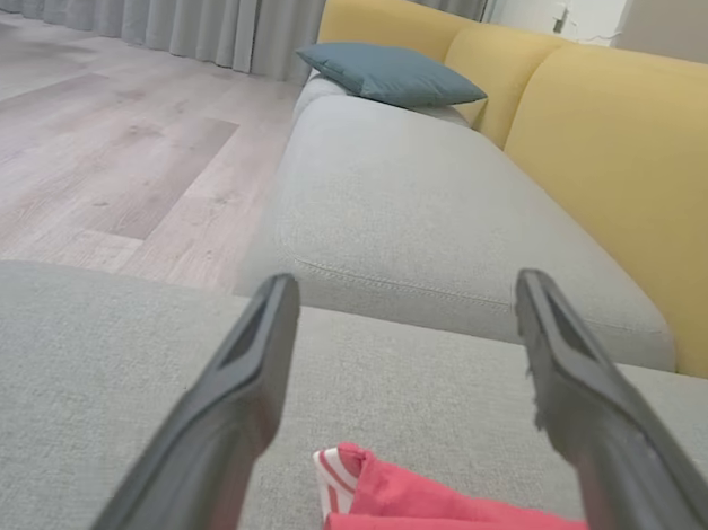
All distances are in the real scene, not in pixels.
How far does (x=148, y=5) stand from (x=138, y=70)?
0.883m

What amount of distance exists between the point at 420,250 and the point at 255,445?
601mm

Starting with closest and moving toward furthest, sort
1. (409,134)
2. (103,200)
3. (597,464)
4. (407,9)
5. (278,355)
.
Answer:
(597,464), (278,355), (409,134), (103,200), (407,9)

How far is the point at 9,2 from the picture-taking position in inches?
134.87

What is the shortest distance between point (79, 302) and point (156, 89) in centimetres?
243.8

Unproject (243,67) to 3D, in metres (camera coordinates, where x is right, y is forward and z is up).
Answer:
(-0.707, 3.569, 1.279)

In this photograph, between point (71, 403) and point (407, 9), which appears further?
point (407, 9)

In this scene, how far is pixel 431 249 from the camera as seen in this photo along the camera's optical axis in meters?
0.680

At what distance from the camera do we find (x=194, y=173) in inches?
68.23

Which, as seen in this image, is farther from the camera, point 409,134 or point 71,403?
point 409,134

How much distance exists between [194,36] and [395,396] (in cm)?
364.3

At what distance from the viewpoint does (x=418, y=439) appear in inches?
13.15

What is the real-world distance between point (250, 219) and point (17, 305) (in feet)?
3.751

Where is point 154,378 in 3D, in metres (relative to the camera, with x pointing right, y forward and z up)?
(-0.119, 0.344, -0.068)

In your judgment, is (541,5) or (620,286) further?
(541,5)

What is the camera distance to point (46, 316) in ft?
1.261

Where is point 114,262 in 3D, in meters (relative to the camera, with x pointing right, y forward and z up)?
(-0.484, 1.166, 0.007)

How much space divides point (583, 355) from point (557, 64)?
1526 millimetres

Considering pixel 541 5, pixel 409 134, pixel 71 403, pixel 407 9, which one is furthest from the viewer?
pixel 407 9

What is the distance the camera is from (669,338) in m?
0.705

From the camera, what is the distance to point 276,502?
0.905 feet

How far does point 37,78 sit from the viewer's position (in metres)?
2.260

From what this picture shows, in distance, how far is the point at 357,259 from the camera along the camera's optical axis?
639 millimetres
